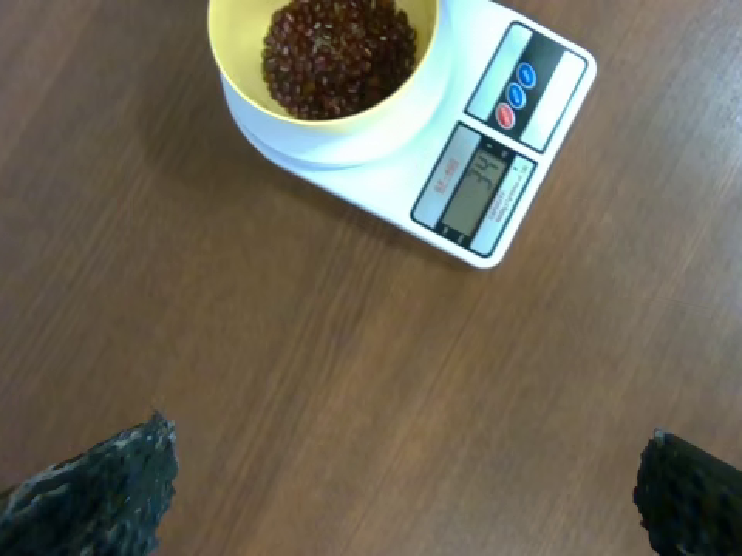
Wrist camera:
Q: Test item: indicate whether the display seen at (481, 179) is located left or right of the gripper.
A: right
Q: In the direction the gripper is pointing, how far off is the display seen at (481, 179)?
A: 232 millimetres
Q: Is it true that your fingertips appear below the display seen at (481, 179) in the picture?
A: yes
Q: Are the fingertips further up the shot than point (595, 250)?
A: no
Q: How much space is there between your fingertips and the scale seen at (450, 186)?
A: 230 millimetres
